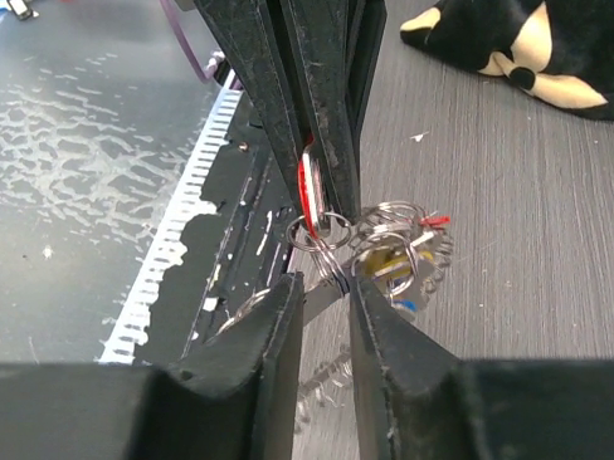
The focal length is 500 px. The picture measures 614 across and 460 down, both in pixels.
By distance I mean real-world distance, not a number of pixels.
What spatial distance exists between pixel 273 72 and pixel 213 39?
1.820 feet

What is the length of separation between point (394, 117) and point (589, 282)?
0.849 feet

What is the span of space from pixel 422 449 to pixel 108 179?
51.5cm

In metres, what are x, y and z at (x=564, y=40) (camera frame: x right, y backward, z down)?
(0.260, -0.481, -0.191)

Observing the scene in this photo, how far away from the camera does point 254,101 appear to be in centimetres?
13.0

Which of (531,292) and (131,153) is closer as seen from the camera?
(531,292)

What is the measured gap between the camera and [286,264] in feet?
1.494

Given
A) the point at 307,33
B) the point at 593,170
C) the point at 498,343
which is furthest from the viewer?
the point at 593,170

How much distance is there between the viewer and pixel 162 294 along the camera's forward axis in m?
0.440

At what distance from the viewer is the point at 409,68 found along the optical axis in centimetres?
58.4

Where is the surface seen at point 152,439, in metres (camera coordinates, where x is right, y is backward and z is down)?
(-0.012, -0.039, 0.016)

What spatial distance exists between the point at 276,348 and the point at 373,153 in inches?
17.50

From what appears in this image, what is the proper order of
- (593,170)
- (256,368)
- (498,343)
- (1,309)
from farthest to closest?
1. (593,170)
2. (1,309)
3. (498,343)
4. (256,368)

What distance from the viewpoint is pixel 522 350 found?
396 millimetres

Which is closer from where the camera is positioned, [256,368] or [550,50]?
[256,368]

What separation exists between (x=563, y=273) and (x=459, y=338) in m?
0.117

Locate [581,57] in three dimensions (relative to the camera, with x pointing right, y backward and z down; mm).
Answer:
(279, -483, -176)

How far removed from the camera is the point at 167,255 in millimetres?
462

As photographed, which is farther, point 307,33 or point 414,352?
point 307,33

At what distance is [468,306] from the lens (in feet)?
1.374

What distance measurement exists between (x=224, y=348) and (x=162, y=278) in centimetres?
37.8

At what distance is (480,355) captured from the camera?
0.395 metres

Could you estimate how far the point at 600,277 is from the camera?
424 millimetres
